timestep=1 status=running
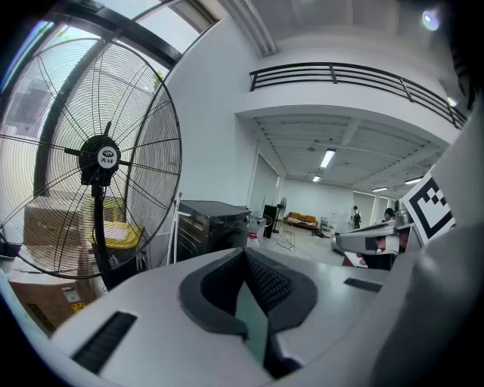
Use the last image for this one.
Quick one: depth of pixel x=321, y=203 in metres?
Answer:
5.34
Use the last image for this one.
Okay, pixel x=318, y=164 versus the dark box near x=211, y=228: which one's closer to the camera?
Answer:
dark box near x=211, y=228
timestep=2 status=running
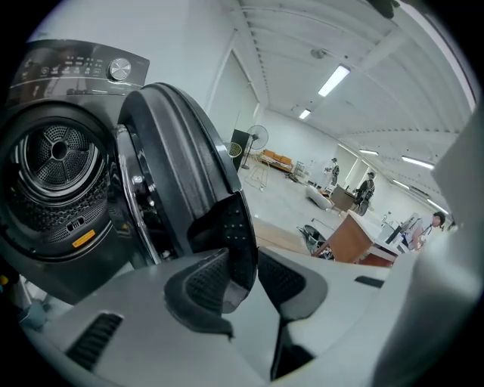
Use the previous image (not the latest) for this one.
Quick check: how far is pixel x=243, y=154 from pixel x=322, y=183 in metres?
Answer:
5.38
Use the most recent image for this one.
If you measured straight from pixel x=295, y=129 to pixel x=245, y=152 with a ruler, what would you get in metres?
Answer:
3.49
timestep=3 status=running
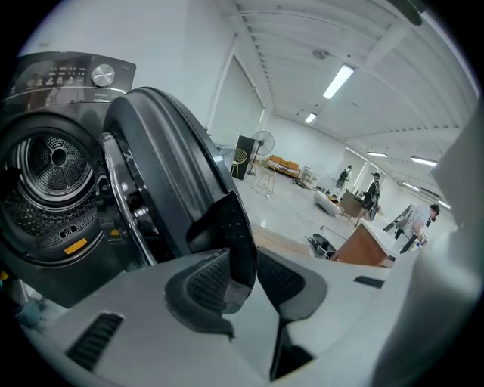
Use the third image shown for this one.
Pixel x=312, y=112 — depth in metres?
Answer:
3.13
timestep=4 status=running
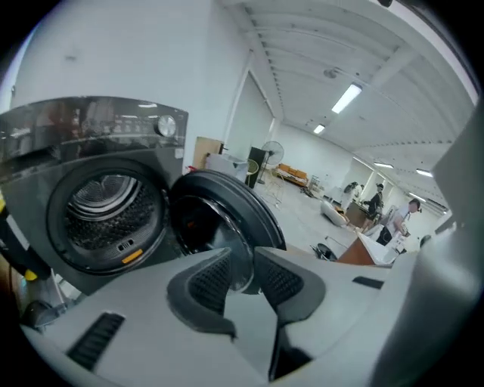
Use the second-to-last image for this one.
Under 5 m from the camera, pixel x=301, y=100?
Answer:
Yes.
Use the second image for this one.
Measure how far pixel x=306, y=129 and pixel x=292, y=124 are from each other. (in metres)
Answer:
0.72
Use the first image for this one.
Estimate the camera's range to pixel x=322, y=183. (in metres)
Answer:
5.40
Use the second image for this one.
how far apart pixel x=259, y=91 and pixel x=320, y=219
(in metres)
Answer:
4.35
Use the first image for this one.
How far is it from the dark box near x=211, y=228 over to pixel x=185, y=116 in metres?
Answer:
1.21
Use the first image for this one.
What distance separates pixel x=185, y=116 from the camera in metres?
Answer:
1.05
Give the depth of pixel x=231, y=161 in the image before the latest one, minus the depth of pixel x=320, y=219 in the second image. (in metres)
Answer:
-0.54
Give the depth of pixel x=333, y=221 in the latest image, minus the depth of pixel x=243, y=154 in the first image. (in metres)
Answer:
0.38
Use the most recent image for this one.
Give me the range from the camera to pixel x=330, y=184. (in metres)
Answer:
4.69
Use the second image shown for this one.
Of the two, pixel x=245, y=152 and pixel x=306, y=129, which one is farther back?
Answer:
pixel x=306, y=129
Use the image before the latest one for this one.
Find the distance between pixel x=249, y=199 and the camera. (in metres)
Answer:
2.05
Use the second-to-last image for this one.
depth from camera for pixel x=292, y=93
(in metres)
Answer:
2.58
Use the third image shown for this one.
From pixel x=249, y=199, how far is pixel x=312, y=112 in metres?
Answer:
3.97
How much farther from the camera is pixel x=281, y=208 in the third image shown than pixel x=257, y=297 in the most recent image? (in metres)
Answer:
1.53
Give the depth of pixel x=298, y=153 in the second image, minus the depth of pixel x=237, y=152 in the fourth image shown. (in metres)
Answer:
2.13
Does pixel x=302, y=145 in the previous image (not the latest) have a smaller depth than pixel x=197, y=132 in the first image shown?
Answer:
No.
